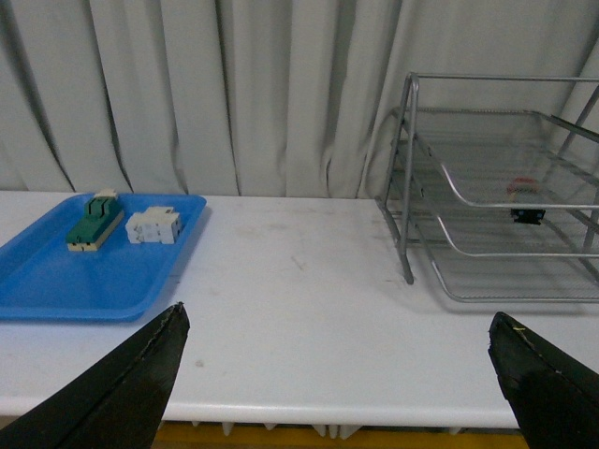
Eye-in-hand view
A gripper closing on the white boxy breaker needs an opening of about 9cm.
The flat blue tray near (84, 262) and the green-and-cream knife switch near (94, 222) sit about 8cm from each other.
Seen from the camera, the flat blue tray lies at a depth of 56cm.
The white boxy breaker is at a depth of 60cm.
